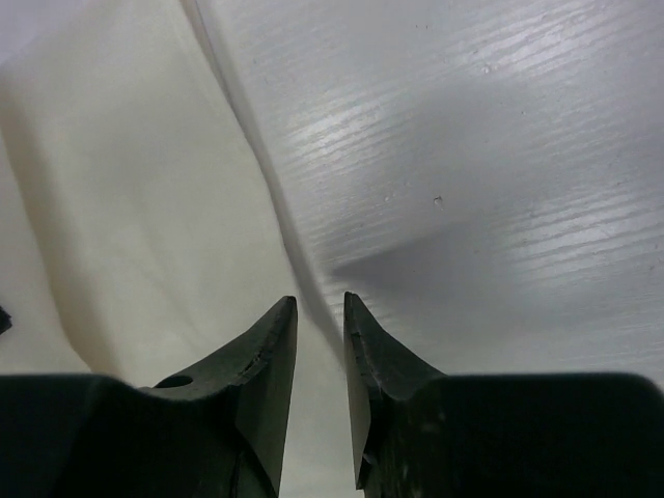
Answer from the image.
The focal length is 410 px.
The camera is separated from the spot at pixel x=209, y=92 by 15.5 cm.
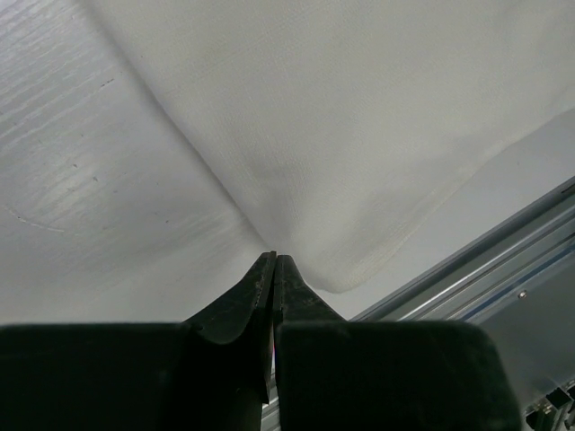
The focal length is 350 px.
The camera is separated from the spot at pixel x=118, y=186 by 14.2 cm.
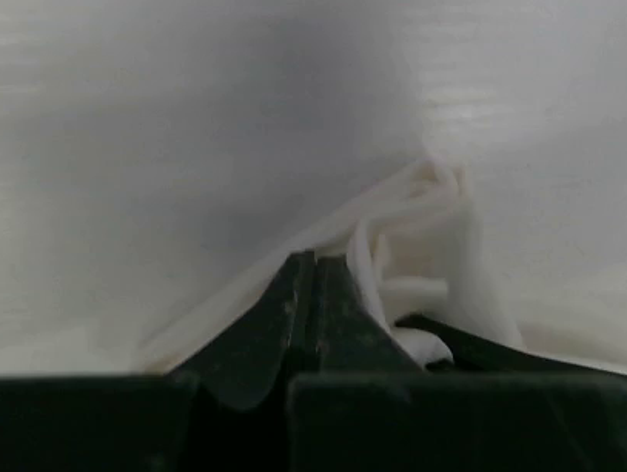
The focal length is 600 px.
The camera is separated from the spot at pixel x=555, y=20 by 14.5 cm.
